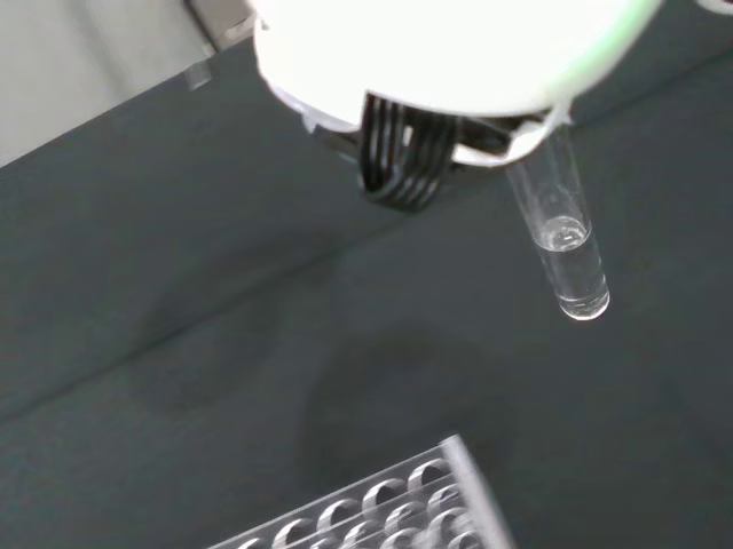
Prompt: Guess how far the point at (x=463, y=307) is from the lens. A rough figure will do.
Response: 18 in.

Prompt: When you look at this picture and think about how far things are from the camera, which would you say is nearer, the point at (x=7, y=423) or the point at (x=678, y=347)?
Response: The point at (x=678, y=347).

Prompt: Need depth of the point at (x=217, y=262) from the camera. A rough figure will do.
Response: 22 in.

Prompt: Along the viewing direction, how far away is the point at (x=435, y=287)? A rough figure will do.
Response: 19 in.

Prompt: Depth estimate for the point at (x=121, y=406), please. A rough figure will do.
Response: 20 in.

